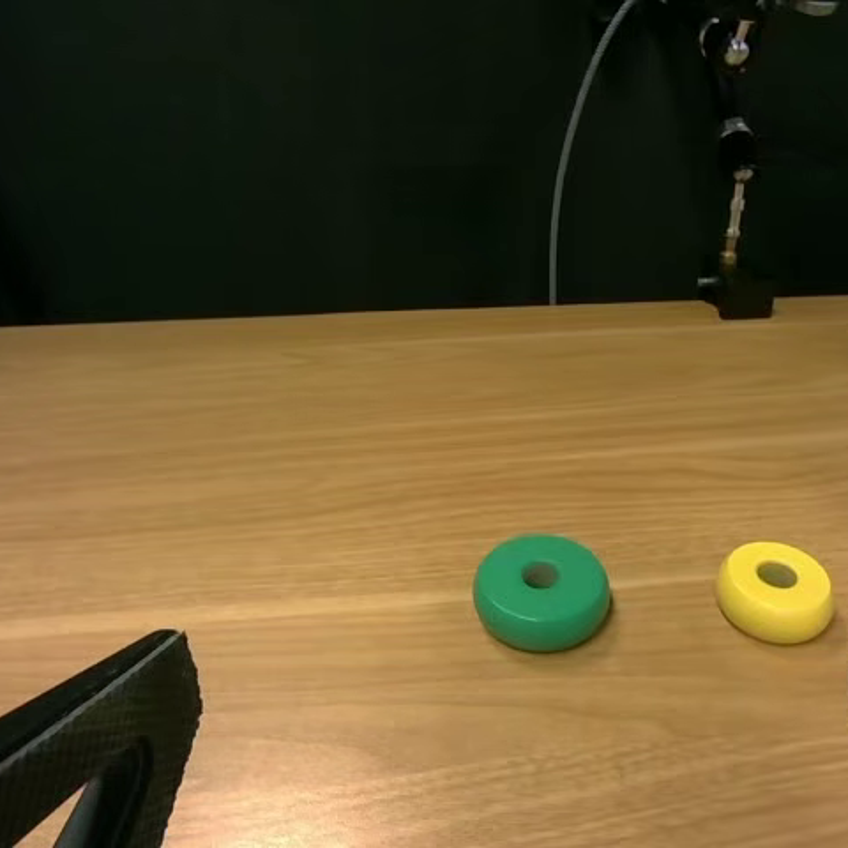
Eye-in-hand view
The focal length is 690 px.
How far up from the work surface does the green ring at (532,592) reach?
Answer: 0.8 inches
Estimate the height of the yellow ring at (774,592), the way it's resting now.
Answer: 0.8 inches
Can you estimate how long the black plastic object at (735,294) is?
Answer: 2.5 inches
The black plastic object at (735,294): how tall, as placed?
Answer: 1.3 inches
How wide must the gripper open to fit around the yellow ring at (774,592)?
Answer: 1.8 inches
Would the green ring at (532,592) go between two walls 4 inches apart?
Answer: Yes
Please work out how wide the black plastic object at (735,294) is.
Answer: 1.7 inches
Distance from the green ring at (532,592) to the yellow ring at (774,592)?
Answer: 3.9 inches
